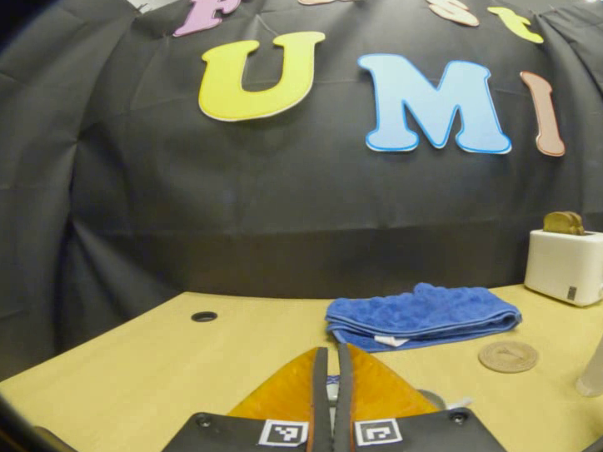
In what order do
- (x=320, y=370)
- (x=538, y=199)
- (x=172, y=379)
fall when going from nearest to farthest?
1. (x=320, y=370)
2. (x=172, y=379)
3. (x=538, y=199)

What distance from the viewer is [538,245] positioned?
433 millimetres

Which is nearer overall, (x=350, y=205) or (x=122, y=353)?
(x=122, y=353)

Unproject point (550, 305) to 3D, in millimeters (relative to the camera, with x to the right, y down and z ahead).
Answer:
(512, 191, 347)

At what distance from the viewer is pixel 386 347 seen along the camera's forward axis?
0.355m

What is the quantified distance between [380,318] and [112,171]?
0.798 m

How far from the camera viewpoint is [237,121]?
0.591 m

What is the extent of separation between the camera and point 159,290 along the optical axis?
0.667m

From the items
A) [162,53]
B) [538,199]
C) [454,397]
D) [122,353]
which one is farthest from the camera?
[162,53]

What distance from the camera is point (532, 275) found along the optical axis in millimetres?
449

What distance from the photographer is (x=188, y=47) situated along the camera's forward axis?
0.608m

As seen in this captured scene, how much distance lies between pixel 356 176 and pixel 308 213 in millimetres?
142

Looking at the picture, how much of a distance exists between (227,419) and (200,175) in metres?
0.624

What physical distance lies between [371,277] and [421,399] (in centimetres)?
52.1

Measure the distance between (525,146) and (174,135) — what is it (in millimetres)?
923

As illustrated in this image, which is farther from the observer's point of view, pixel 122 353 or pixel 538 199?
pixel 538 199

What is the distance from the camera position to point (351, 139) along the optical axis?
56.7 centimetres

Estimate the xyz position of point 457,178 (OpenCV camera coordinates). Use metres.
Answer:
(0.360, -0.128, 0.535)

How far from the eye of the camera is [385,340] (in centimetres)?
36.2

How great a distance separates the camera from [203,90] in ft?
1.941

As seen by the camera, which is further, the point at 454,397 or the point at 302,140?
the point at 302,140

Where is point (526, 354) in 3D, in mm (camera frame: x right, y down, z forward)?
(311, 209, 232)

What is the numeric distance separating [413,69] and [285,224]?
0.562 meters
